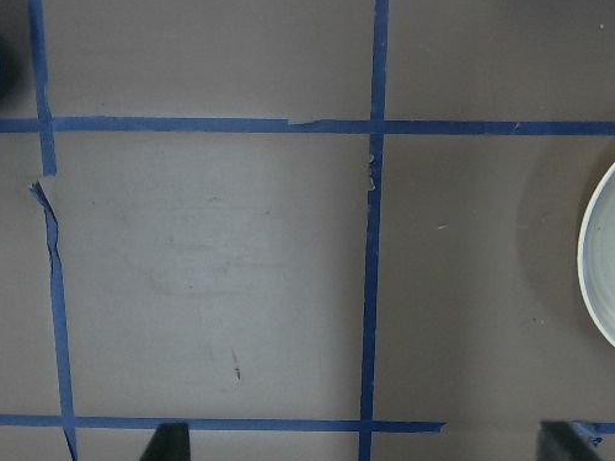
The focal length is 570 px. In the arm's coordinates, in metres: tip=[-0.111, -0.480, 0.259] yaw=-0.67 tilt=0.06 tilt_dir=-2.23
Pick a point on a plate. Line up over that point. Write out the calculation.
Plate: pixel (610, 218)
Where the gripper would land: (332, 245)
Gap right in the image ≈ 0.206 m
Gap up in the image ≈ 0.017 m
Image right, in the arm's axes = (cos(yaw), sin(yaw)) = (cos(-0.67), sin(-0.67)) = (0.784, -0.621)
Image up, in the arm's axes = (-sin(yaw), cos(yaw)) = (0.621, 0.784)
Move = gap right × image right + gap up × image up = 0.206 × (0.784, -0.621) + 0.017 × (0.621, 0.784) = (0.172, -0.115) m
New position = tip + move = (-0.111, -0.480) + (0.172, -0.115) = (0.061, -0.595) m
Distance to move = √(0.172² + (-0.115)²) = 0.207 m
Lined up before moving (within 0.02 m)? 0.207 ≥ 0.02, so no
